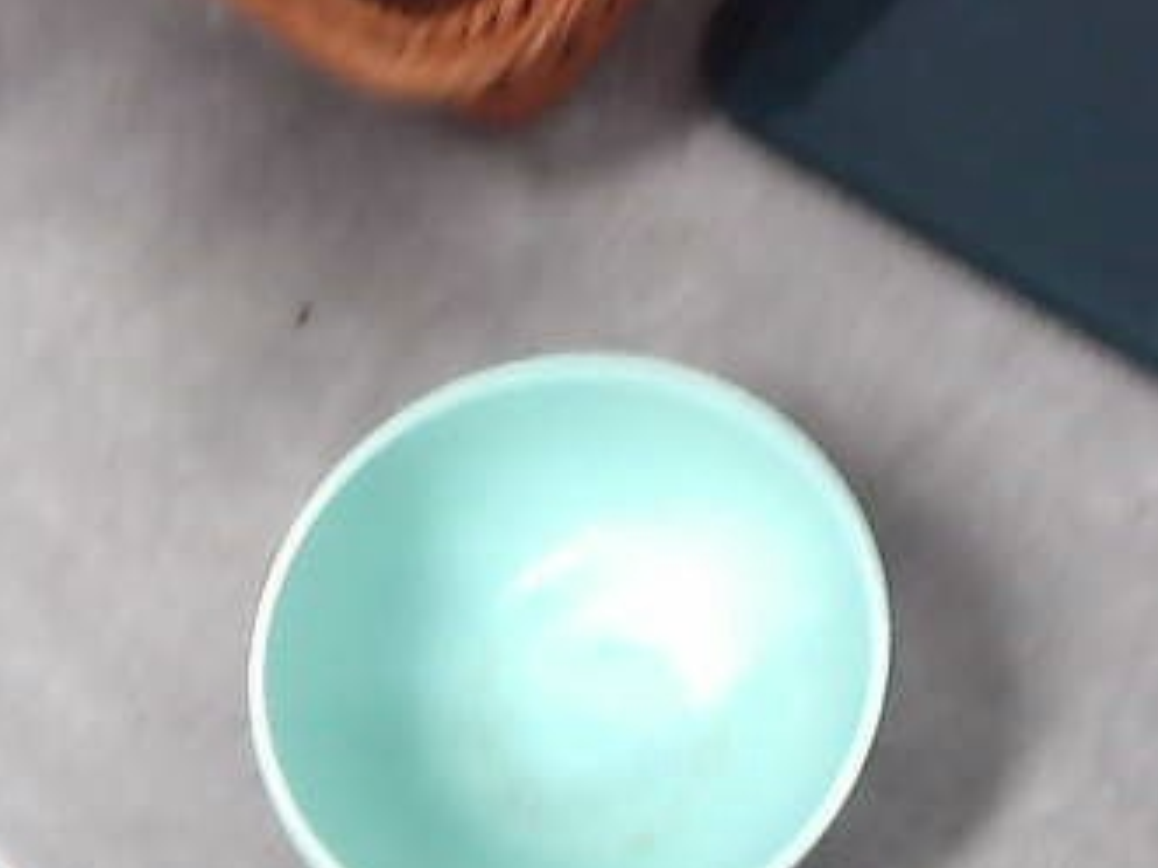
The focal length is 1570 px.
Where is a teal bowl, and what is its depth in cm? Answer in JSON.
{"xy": [572, 649], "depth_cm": 35.0}
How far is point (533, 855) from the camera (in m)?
0.332
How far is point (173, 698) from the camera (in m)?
0.380
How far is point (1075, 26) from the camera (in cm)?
35.4
